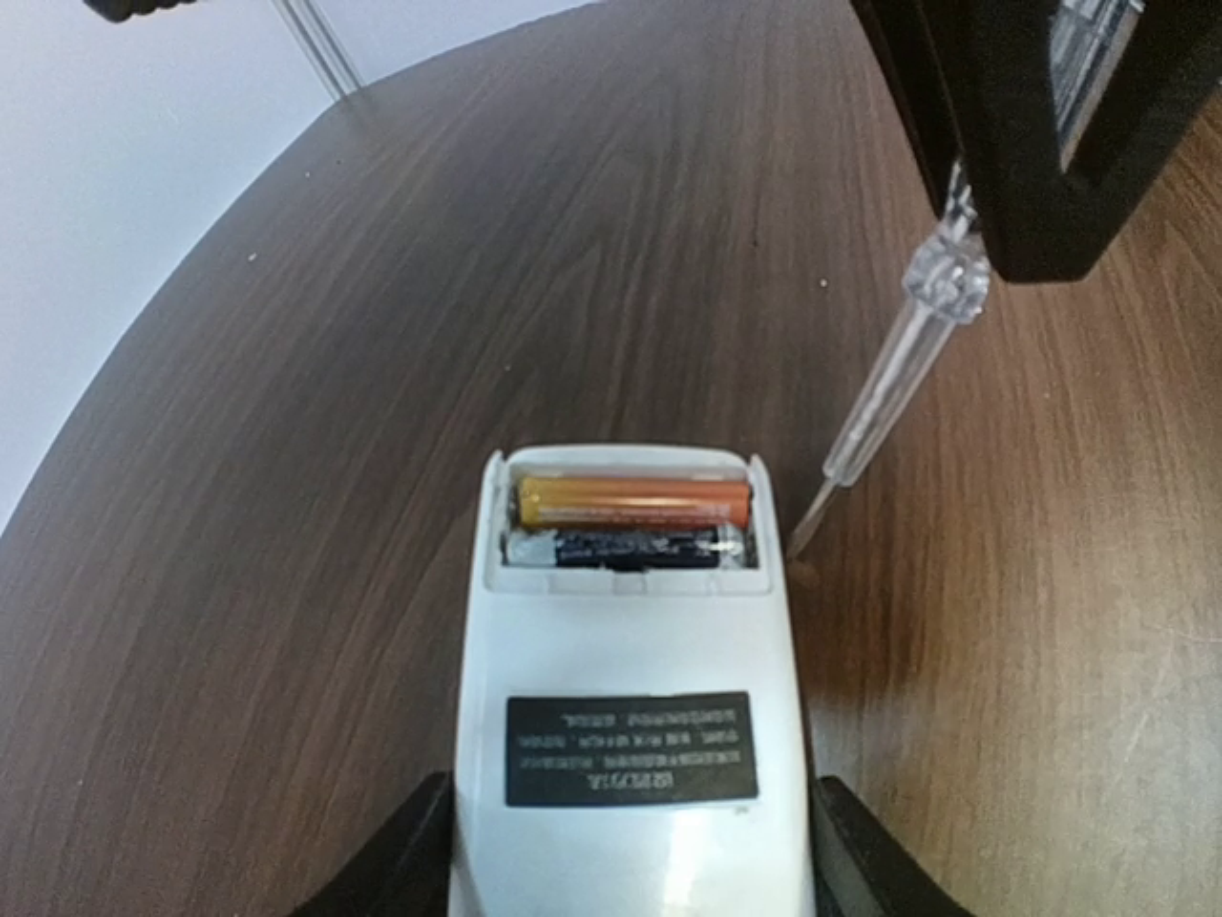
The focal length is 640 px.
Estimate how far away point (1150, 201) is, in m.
0.14
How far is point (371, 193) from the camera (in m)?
0.33
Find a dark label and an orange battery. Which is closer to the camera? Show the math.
Dark label: at (575, 749), depth ~ 8.7 cm
Orange battery: at (548, 501), depth ~ 11.7 cm
Depths: 8.7 < 11.7
Closer: dark label
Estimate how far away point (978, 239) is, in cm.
7.4
